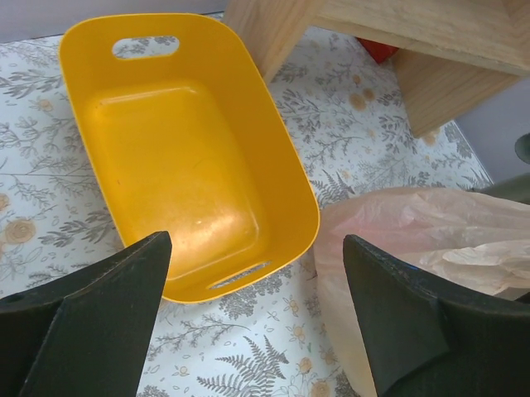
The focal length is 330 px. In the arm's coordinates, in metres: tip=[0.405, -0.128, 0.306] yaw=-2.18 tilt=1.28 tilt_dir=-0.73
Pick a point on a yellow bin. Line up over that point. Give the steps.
Yellow bin: at (194, 157)
Where the gripper would land: (167, 295)
Offset right in the picture: about 0.014 m
Offset up in the picture: about 0.186 m
Picture right, in the arm's axes = (cos(yaw), sin(yaw)) = (cos(-2.18), sin(-2.18)) = (-0.572, -0.820)
Picture up, in the arm's axes = (-sin(yaw), cos(yaw)) = (0.820, -0.572)
Move = offset right * picture right + offset up * picture up = 0.014 * (-0.572, -0.820) + 0.186 * (0.820, -0.572) = (0.145, -0.118) m
Target = tip + move = (0.405, -0.128) + (0.145, -0.118) = (0.550, -0.246) m
Length of the move = sqrt(0.145^2 + (-0.118)^2) = 0.187 m
Lined up before the move (within 0.02 m)? 0.187 >= 0.02, so no
